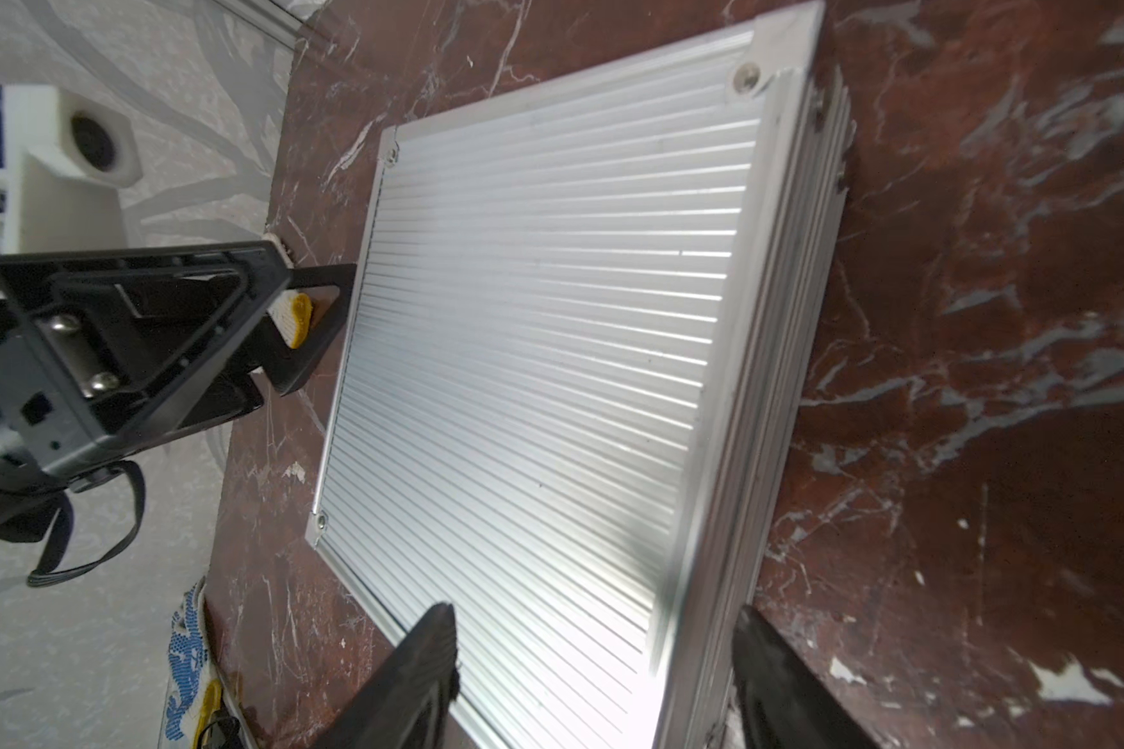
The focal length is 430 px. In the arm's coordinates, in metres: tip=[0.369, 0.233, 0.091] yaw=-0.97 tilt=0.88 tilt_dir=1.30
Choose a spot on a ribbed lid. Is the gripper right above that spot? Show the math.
Ribbed lid: pixel (538, 355)
Spot straight below the gripper: (632, 602)
Offset right in the image ≈ -0.033 m
Offset up in the image ≈ 0.064 m
Image right, in the arm's axes = (cos(yaw), sin(yaw)) = (cos(-0.97), sin(-0.97)) = (0.565, -0.825)
Image up, in the arm's axes = (-sin(yaw), cos(yaw)) = (0.825, 0.565)
Move = offset right × image right + offset up × image up = -0.033 × (0.565, -0.825) + 0.064 × (0.825, 0.565) = (0.034, 0.063) m
New position = tip + move = (0.369, 0.233) + (0.034, 0.063) = (0.403, 0.296) m
Length of the move = √(0.034² + 0.063²) = 0.072 m
Lined up (within 0.02 m)? 0.072 ≥ 0.02, so no
